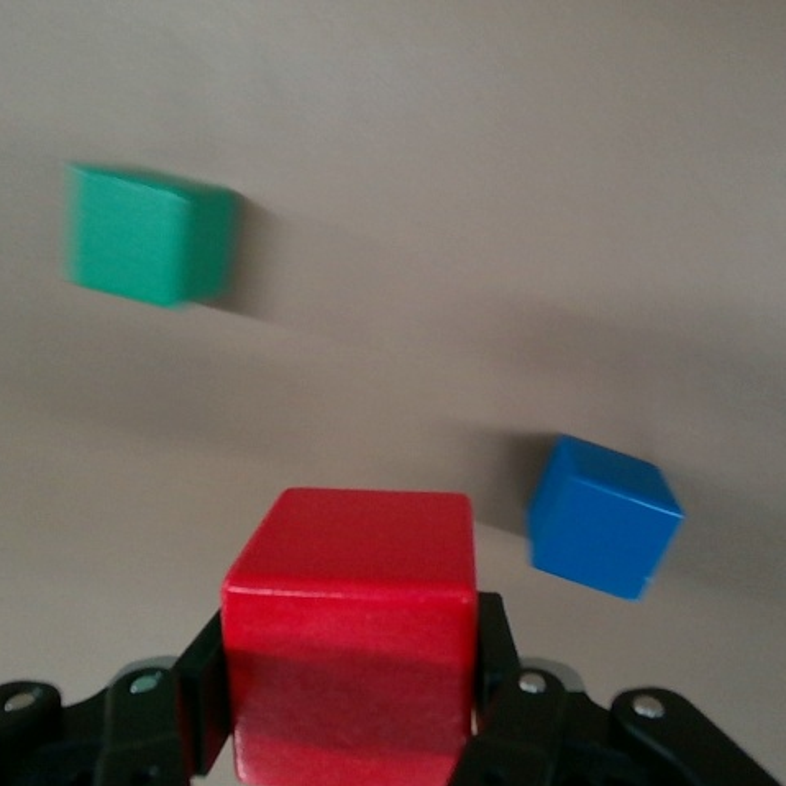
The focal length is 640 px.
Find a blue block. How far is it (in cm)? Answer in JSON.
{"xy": [603, 514], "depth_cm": 26.7}
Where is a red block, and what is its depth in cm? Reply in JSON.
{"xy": [350, 632], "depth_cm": 12.7}
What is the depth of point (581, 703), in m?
0.116
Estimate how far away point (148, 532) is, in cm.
35.7
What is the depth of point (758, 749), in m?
0.349
